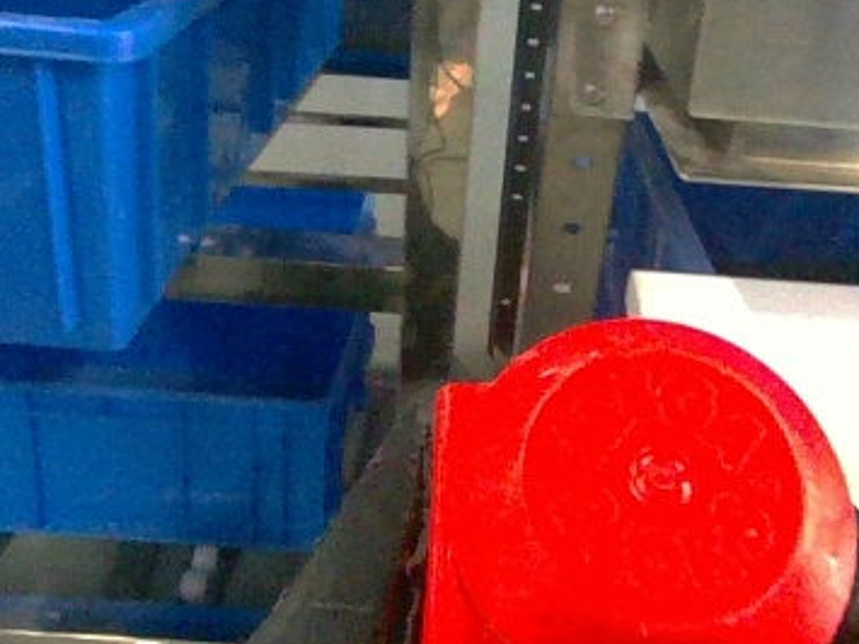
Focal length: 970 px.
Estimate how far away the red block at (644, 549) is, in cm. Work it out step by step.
Actual size ≈ 2.9 cm
Edges: (431, 549), (855, 549)
Size in pixels = 855 − 431 = 424 px
Depth = focal length × actual size ÷ size in pixels = 970 × 2.9 ÷ 424 = 6.6 cm
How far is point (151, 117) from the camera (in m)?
0.478
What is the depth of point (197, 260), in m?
0.615
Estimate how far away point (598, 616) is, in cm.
6.1
